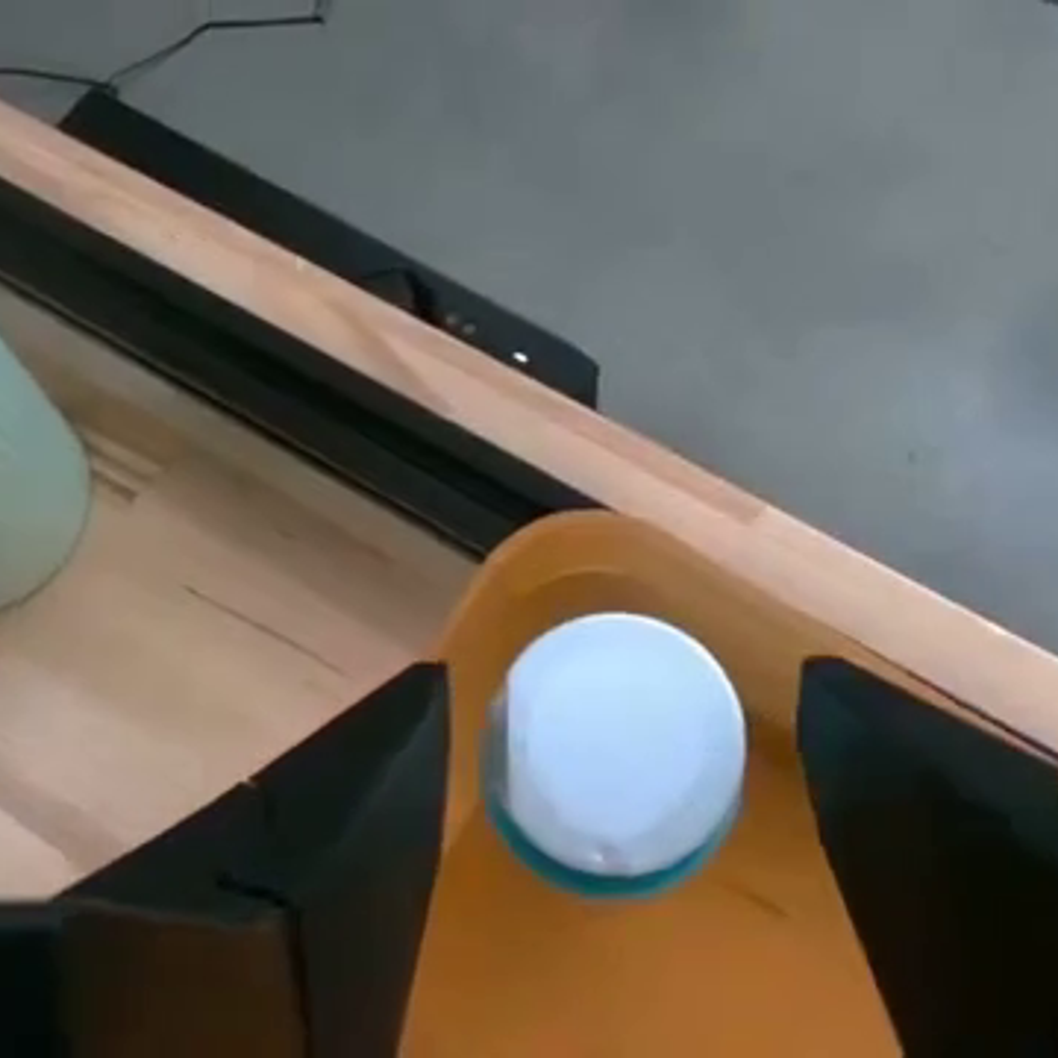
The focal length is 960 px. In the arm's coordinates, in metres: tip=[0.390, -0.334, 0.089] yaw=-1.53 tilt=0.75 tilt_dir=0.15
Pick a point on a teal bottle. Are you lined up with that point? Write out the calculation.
Teal bottle: at (612, 753)
Where the gripper would land if lowered vertically: (644, 692)
Offset right in the picture: about -0.002 m
Offset up in the picture: about -0.009 m
Picture right, in the arm's axes = (cos(yaw), sin(yaw)) = (cos(-1.53), sin(-1.53)) = (0.041, -0.999)
Picture up, in the arm's axes = (-sin(yaw), cos(yaw)) = (0.999, 0.041)
Move = offset right * picture right + offset up * picture up = -0.002 * (0.041, -0.999) + (-0.009) * (0.999, 0.041) = (-0.009, 0.002) m
Goal = tip + move = (0.390, -0.334) + (-0.009, 0.002) = (0.381, -0.332) m
Length of the move = sqrt((-0.009)^2 + 0.002^2) = 0.009 m
Lined up (within 0.02 m)? 0.009 < 0.02, so yes
